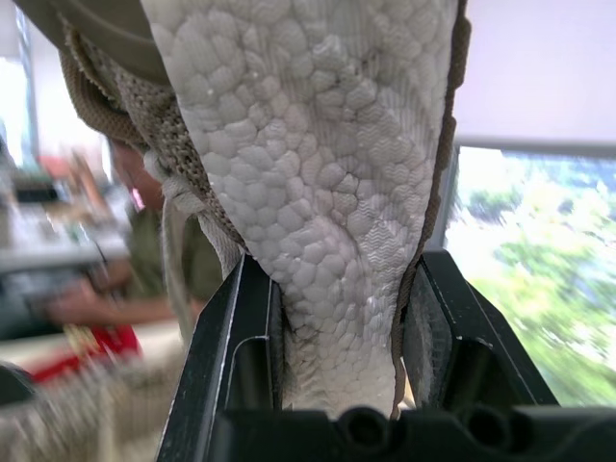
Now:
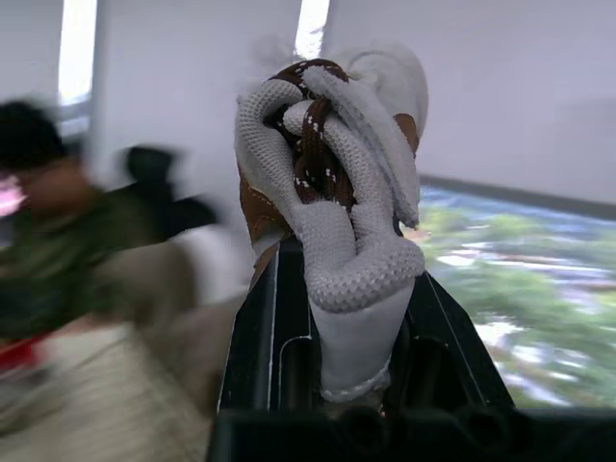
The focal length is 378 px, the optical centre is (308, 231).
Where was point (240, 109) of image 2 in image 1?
moved
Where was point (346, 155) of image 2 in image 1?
moved
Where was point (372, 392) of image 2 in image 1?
moved
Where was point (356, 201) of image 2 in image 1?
moved
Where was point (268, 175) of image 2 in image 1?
moved
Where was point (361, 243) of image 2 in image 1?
moved
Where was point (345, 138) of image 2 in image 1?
moved
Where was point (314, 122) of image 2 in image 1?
moved
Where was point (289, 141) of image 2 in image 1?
moved
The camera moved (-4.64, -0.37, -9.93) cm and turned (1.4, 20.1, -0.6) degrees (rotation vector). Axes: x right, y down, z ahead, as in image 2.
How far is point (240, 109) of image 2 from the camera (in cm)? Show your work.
Match in image 1: it moved, so can't triangulate
Depth ≈ 8.0 cm
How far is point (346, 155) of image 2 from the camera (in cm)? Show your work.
Match in image 1: it moved, so can't triangulate
Depth ≈ 6.9 cm
